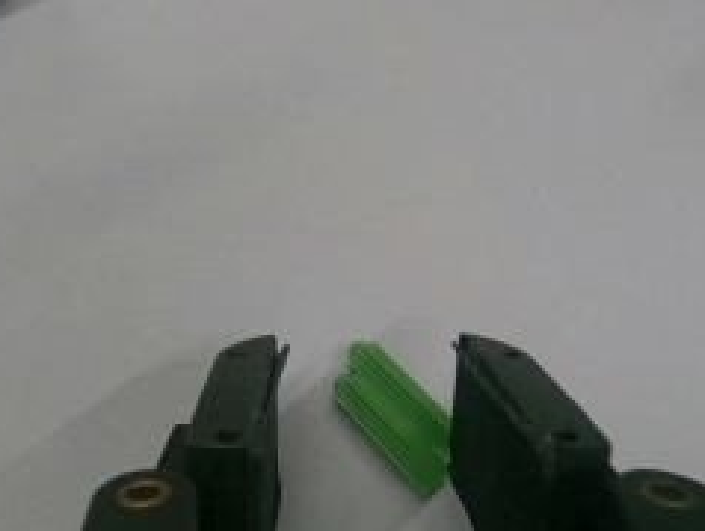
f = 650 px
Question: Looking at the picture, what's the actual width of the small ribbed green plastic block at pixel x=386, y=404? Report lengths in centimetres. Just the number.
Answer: 1.3

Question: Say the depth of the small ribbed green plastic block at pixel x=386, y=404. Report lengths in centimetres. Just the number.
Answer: 11.7

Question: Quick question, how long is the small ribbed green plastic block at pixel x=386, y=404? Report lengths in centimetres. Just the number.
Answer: 2.6

